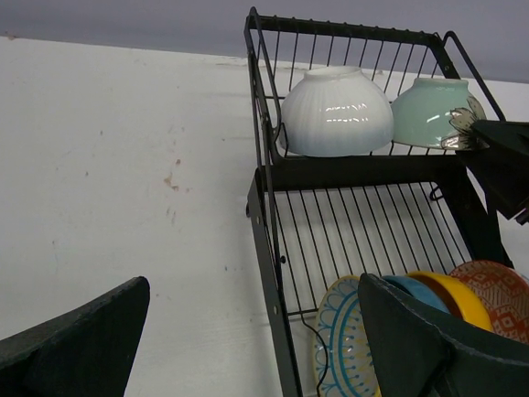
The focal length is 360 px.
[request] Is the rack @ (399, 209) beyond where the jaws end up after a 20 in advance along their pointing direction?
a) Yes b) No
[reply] b) No
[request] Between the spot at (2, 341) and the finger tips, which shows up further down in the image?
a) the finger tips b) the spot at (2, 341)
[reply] b) the spot at (2, 341)
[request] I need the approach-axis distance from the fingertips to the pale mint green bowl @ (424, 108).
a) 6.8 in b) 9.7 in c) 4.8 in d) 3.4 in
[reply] b) 9.7 in
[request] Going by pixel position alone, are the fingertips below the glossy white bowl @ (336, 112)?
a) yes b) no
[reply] a) yes
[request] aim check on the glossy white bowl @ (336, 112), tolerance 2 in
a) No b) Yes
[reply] a) No
